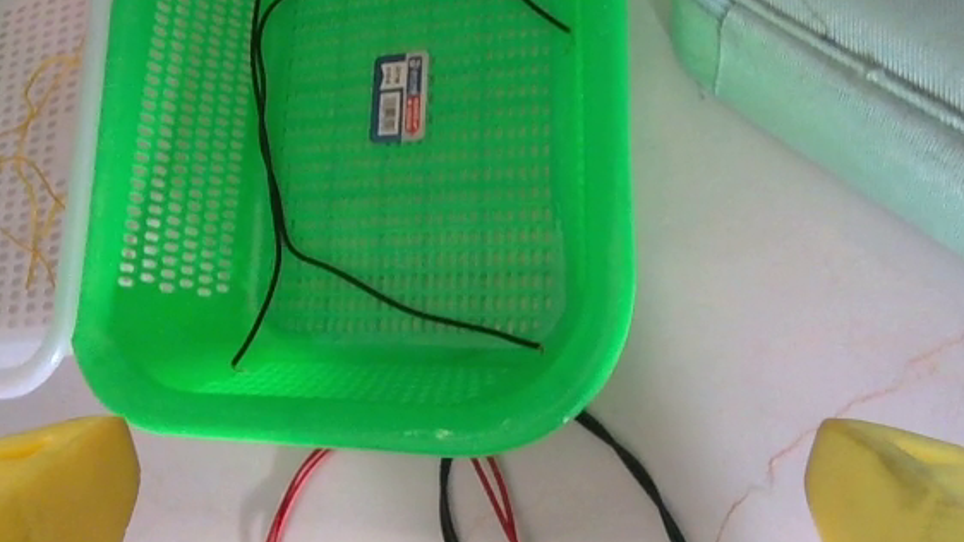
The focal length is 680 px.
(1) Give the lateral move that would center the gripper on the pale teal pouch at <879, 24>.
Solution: 147mm to the right.
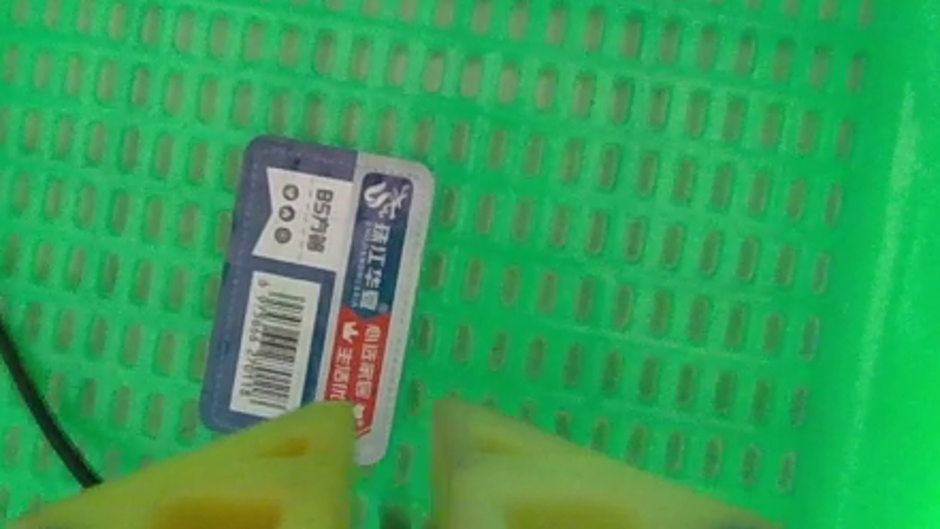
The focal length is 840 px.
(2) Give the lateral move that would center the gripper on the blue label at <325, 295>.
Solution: 12mm to the left.
